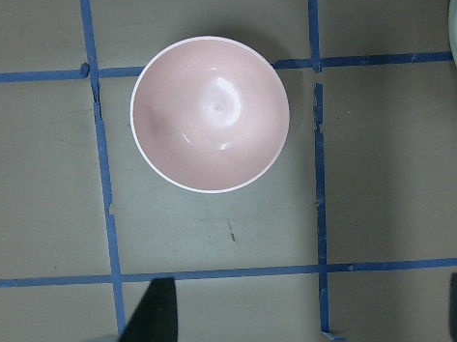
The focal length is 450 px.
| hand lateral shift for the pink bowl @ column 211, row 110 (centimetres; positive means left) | 8 |
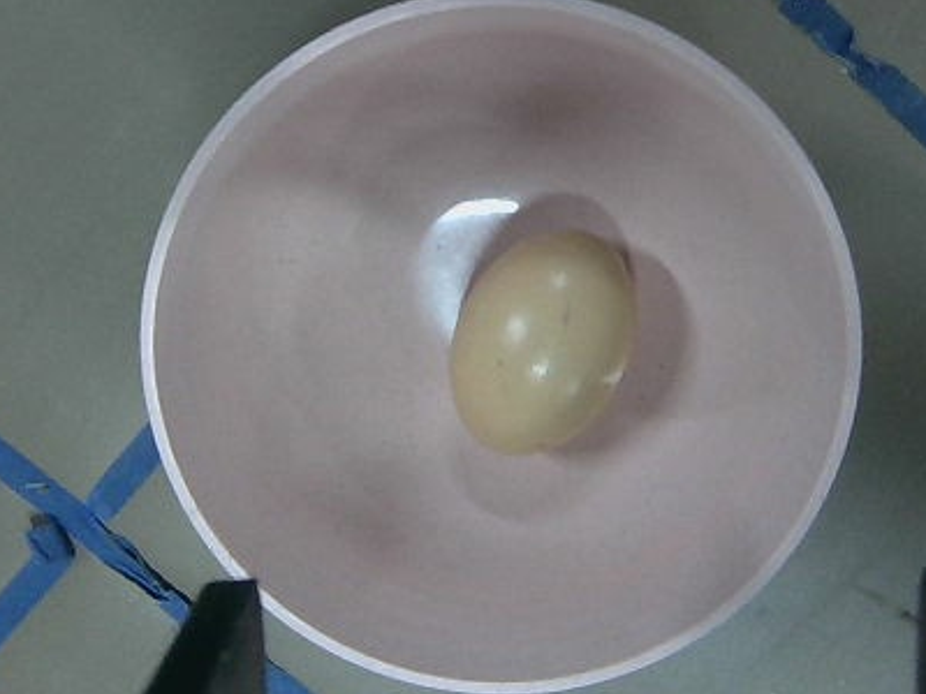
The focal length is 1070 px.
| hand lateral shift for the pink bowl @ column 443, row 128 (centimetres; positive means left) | 3 |
